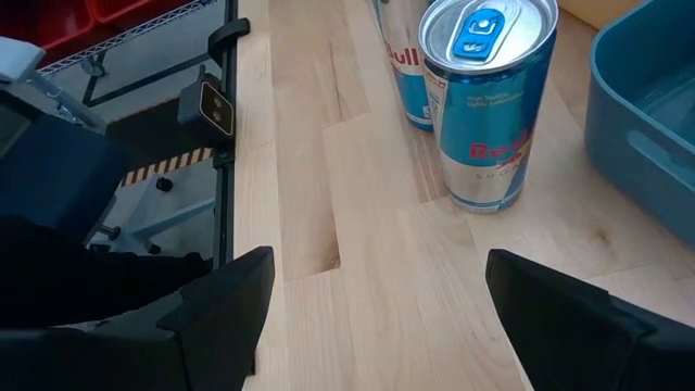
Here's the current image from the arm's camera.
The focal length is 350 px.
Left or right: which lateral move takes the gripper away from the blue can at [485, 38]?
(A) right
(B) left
B
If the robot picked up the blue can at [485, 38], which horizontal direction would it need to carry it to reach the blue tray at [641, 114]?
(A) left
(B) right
B
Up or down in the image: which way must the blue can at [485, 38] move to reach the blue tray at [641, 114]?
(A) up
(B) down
B
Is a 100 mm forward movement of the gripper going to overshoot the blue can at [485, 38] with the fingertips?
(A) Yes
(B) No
A
